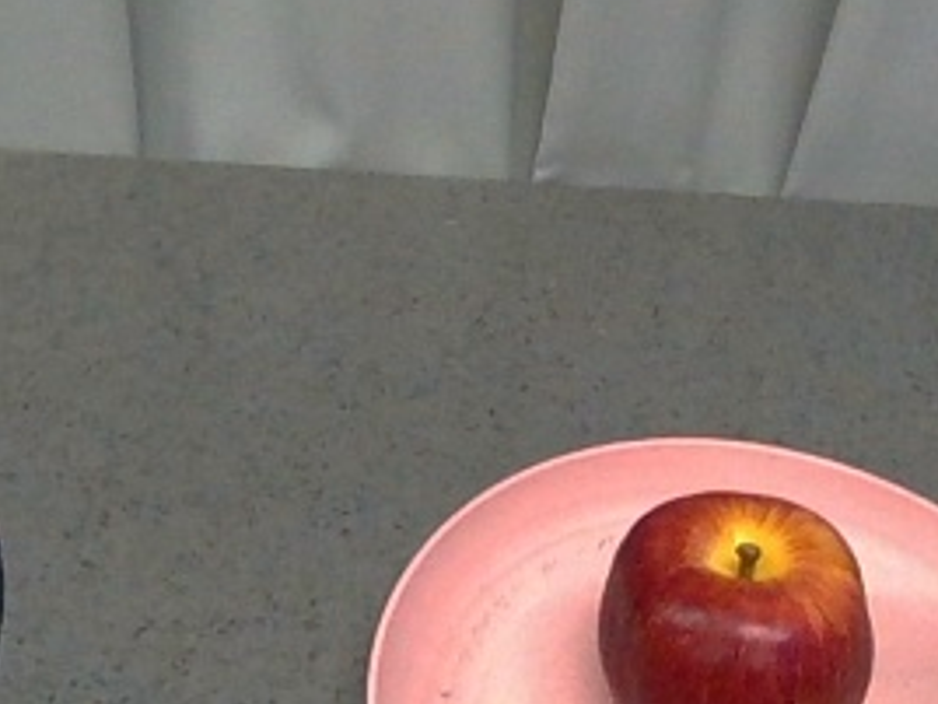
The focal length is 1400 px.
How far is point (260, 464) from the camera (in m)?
0.52
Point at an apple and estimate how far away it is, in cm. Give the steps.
Location: (733, 618)
Endpoints: (600, 644), (873, 644)
Span in pixels = 873 - 600 = 273 px
Actual span ≈ 7.3 cm
Depth = focal length × actual span / span in pixels = 1400 × 7.3 / 273 = 37.4 cm
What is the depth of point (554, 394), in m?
0.56
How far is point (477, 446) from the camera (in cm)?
53.3
